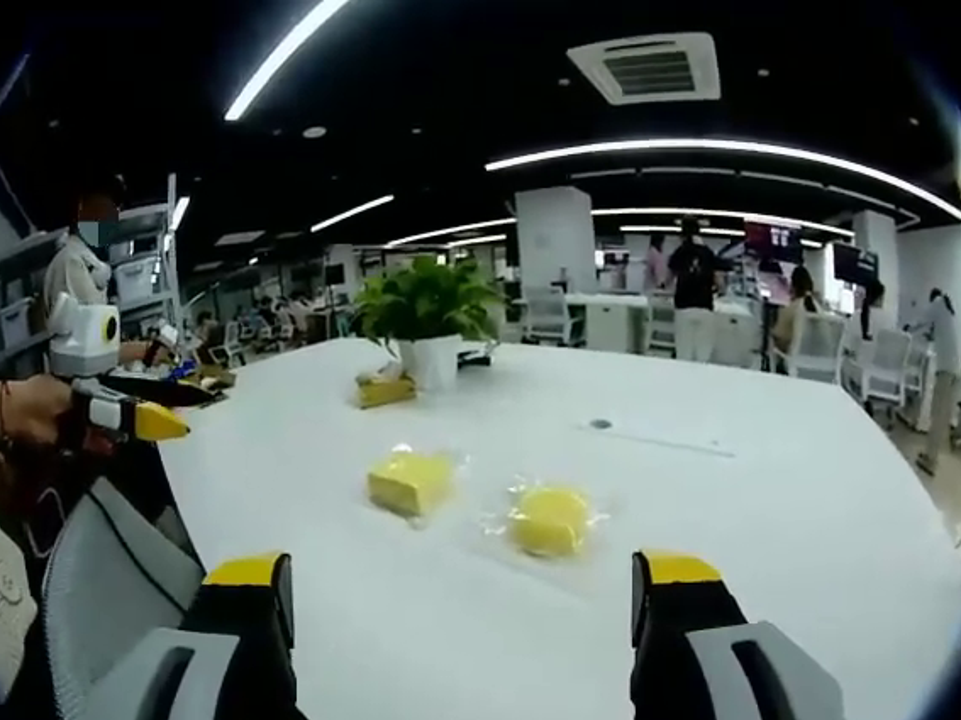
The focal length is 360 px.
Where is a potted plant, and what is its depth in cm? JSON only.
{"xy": [427, 305], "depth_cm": 78.5}
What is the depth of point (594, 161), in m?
4.114
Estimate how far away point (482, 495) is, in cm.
44.8
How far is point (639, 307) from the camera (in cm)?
284.7
